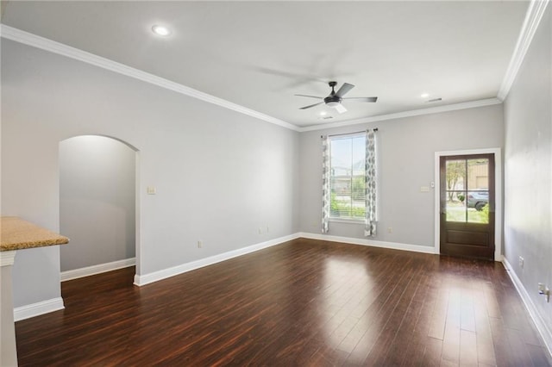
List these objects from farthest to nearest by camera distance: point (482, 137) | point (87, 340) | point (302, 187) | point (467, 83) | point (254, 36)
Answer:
point (302, 187) → point (482, 137) → point (467, 83) → point (254, 36) → point (87, 340)

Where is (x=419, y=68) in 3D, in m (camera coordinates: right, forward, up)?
(2.02, 3.79, 1.62)

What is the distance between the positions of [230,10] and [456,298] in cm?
421

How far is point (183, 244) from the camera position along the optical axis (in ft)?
14.8

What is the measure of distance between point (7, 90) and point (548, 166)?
5.32 m

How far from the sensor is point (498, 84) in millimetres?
4418

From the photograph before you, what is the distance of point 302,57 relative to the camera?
11.3ft

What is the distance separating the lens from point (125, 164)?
16.3 ft

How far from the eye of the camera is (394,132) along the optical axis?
618 centimetres

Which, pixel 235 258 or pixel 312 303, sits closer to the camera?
pixel 312 303

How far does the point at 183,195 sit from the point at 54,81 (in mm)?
2213

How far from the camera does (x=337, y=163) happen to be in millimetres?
7035

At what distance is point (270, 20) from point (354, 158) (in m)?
4.67

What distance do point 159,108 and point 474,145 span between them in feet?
19.2

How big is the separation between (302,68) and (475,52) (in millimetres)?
2147

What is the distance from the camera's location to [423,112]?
5.82 metres

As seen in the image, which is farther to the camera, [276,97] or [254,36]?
[276,97]

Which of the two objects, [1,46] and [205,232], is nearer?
[1,46]

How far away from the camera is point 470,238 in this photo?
211 inches

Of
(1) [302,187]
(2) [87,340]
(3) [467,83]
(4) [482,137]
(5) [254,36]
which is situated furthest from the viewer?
(1) [302,187]

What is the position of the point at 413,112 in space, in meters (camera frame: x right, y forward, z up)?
(3.02, 5.92, 1.56)

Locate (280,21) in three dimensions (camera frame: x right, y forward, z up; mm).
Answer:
(47, 2703, 1618)

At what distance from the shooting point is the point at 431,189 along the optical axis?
570 cm
